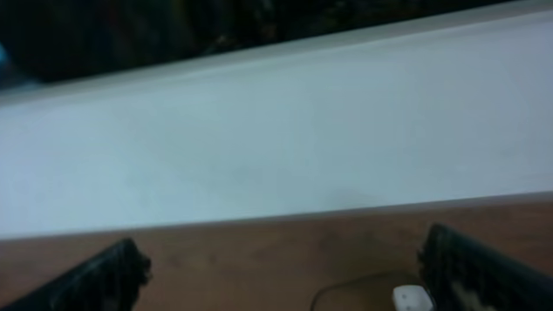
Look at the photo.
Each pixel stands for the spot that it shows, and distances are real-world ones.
As the crow flies, the point at (359, 288) to the point at (117, 157) is 22.4 inches.
The distance from the camera to the point at (369, 59) is 18.9 inches.
The segment joining the point at (521, 177) and the point at (179, 203) has a length of 29.2 inches.
In camera coordinates, the point at (117, 157) has a depth of 24.6 inches.
Looking through the camera, the point at (179, 203) is about 26.8 inches away.
The depth at the point at (521, 177) is 22.5 inches.
